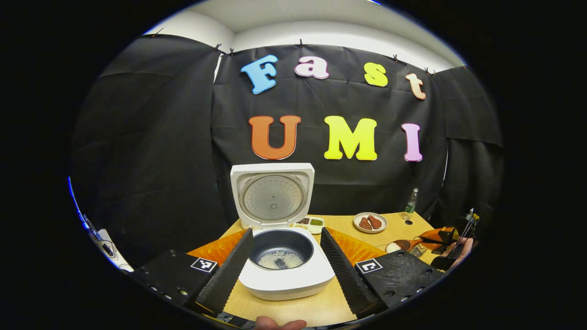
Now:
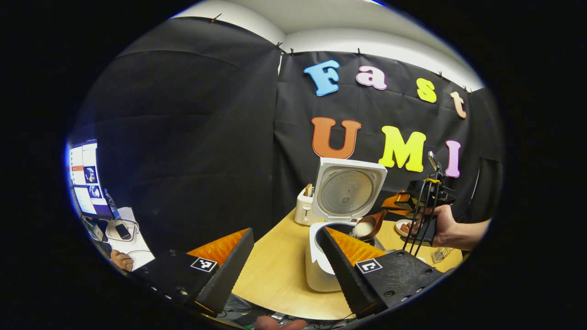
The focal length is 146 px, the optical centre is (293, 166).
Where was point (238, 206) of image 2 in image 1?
[191, 218]
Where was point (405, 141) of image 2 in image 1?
[352, 129]
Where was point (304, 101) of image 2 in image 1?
[241, 102]
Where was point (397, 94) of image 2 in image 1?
[341, 82]
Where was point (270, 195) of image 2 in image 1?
[221, 202]
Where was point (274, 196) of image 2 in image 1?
[225, 202]
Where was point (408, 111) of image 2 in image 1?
[354, 98]
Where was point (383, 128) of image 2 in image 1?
[326, 119]
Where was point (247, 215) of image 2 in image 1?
[202, 225]
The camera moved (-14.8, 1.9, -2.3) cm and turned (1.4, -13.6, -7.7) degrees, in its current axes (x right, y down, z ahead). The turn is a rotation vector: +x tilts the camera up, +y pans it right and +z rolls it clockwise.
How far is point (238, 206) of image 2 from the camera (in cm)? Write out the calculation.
Same point in image 1: (191, 218)
Lens distortion: too large to triangulate
Estimated depth ≈ 80.6 cm
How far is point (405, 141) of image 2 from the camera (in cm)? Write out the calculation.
Same point in image 1: (352, 129)
Lens distortion: too large to triangulate
Estimated depth ≈ 69.8 cm
